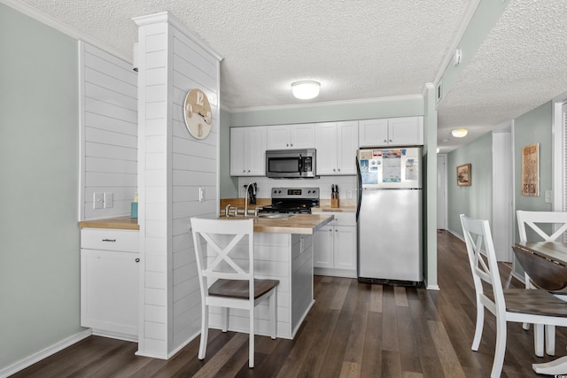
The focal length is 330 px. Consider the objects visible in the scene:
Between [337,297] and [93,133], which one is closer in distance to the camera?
[93,133]

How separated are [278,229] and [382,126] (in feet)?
8.76

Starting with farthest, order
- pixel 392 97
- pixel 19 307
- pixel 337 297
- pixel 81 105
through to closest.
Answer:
pixel 392 97, pixel 337 297, pixel 81 105, pixel 19 307

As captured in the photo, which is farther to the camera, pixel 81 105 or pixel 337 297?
pixel 337 297

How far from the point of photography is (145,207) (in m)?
2.35

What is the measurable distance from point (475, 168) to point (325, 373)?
591 cm

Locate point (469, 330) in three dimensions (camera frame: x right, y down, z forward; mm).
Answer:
(1534, 1166, 2691)

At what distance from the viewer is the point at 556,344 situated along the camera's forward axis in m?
2.46

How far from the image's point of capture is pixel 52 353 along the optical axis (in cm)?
235

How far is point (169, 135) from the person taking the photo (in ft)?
7.58

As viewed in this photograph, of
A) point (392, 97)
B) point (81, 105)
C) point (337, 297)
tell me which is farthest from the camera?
point (392, 97)

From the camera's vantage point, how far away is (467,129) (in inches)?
204

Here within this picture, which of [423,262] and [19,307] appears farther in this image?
[423,262]

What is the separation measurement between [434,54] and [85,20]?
9.41 feet

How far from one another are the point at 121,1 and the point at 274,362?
2.60 meters

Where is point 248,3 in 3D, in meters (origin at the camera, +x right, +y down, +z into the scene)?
(-0.23, -1.23, 2.17)

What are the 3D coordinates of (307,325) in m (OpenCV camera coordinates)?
(0.21, 1.17, 2.80)

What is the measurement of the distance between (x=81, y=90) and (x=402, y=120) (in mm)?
3597

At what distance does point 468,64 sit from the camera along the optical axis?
7.93 ft

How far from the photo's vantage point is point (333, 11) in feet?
7.42

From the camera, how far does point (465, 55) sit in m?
2.43

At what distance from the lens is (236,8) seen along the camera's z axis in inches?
87.7

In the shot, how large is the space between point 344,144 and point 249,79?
64.2 inches
